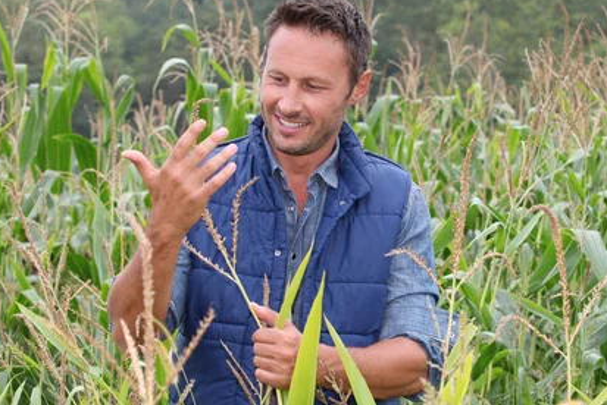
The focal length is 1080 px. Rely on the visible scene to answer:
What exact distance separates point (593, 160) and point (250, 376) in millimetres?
2744

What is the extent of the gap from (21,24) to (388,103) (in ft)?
6.06

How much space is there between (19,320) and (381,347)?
1.89m

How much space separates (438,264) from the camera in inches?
142

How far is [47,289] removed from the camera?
69.3 inches

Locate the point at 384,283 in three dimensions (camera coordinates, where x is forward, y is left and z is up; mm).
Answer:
(2344, -176, -177)

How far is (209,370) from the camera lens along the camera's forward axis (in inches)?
92.2

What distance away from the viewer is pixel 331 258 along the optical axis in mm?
2335

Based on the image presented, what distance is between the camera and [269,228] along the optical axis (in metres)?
2.33

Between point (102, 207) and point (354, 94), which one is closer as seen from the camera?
point (354, 94)

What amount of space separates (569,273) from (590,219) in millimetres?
769

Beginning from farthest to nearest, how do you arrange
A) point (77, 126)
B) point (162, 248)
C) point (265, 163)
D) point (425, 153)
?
1. point (77, 126)
2. point (425, 153)
3. point (265, 163)
4. point (162, 248)

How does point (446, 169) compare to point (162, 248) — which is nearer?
point (162, 248)

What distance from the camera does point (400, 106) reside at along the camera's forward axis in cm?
659

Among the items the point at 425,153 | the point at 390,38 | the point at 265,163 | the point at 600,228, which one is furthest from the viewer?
the point at 390,38

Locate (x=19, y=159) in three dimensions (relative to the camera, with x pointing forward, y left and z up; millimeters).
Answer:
(4436, 1172, 179)

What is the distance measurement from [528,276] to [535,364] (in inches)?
12.3

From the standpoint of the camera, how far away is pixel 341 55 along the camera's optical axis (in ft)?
7.55

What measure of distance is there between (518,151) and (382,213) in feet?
9.69

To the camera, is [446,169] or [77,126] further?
[77,126]

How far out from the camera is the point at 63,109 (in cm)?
453

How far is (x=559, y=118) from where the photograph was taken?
143 inches

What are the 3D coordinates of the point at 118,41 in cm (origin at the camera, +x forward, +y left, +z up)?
(3701, 639, 556)
